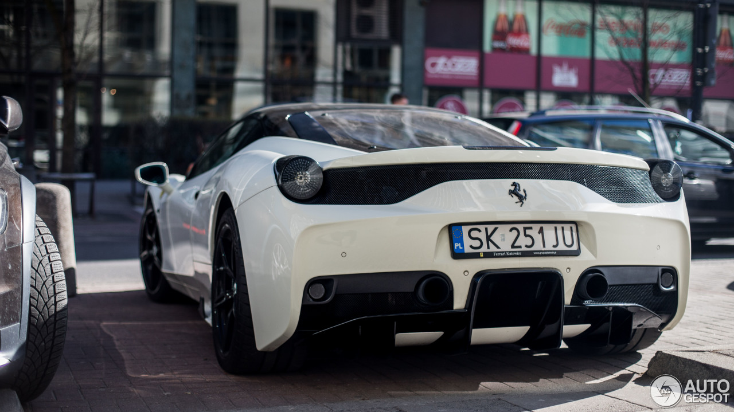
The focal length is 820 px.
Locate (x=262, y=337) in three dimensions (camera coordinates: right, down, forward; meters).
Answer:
(-0.43, 0.55, 3.40)

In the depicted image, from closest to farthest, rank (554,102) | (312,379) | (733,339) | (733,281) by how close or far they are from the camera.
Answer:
(312,379)
(733,339)
(733,281)
(554,102)

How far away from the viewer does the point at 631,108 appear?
907 cm

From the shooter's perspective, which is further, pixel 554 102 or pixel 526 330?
pixel 554 102

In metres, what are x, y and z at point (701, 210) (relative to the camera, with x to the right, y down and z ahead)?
(3.67, 0.04, 8.98)

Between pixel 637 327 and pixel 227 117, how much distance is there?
17021mm

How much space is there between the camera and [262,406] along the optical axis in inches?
130

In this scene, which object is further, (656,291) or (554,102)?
(554,102)

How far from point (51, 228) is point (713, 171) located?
22.4 feet

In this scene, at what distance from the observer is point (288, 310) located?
320 centimetres

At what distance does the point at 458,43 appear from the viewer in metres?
21.8

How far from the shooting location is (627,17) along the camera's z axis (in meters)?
21.6

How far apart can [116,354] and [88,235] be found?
6.76 meters

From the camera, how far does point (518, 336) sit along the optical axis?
137 inches

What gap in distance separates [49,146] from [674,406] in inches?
715

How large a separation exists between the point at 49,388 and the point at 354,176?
165cm

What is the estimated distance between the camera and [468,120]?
4.77 metres

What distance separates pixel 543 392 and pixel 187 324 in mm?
2485

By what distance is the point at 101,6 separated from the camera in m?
18.2

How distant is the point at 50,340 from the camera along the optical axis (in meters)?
3.16

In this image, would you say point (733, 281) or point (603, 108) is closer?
point (733, 281)

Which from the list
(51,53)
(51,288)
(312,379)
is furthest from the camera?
(51,53)

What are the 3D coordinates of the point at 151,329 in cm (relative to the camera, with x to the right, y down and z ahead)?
(-131, 75, 496)
